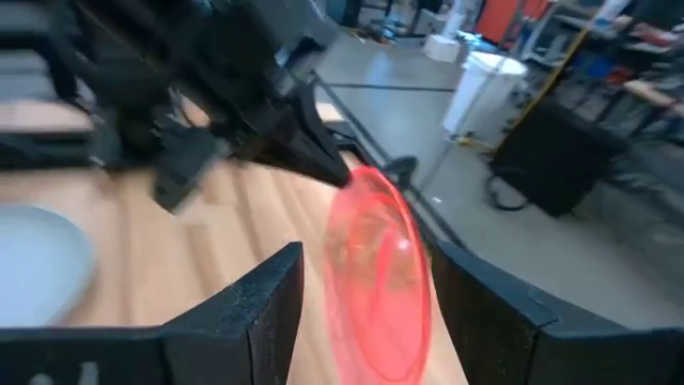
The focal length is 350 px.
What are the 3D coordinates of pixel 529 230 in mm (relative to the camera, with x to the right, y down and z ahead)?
(1185, 217, 2147)

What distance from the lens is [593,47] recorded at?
2.445 meters

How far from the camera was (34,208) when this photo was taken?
41.4 cm

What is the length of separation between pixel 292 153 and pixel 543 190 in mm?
2500

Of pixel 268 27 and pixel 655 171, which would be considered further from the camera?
pixel 655 171

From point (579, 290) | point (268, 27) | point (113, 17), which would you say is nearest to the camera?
point (268, 27)

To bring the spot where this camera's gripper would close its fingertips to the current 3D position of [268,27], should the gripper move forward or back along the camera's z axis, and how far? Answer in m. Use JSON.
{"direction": "forward", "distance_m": 0.074}

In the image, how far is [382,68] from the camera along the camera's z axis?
372.7cm

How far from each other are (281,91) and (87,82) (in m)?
0.338

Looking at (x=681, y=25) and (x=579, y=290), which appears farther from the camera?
(x=681, y=25)

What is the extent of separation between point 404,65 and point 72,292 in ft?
13.519

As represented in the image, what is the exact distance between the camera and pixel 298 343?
0.374 meters

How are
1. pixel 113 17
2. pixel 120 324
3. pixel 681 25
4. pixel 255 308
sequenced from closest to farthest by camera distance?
pixel 255 308, pixel 113 17, pixel 120 324, pixel 681 25

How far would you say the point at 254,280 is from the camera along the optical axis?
0.251 feet

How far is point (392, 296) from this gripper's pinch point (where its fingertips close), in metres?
0.125

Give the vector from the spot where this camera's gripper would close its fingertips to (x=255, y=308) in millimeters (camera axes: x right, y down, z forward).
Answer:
(-26, 2, -45)

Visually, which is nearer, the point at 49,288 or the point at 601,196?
the point at 49,288

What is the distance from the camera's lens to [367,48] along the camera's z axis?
163.42 inches

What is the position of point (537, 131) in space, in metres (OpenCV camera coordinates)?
(1.285, -0.418, 2.239)

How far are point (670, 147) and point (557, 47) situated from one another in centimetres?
117.2

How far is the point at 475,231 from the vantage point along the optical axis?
200.4 cm

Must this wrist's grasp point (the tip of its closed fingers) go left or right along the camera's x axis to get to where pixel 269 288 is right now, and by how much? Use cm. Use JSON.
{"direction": "left", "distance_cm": 2.5}

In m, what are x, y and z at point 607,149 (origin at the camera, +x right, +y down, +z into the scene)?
(1.567, -0.270, 2.004)

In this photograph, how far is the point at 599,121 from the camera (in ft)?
7.923

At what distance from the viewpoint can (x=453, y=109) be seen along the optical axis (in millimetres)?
2918

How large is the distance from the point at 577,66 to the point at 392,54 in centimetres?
214.3

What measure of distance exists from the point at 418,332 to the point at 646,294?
2490 millimetres
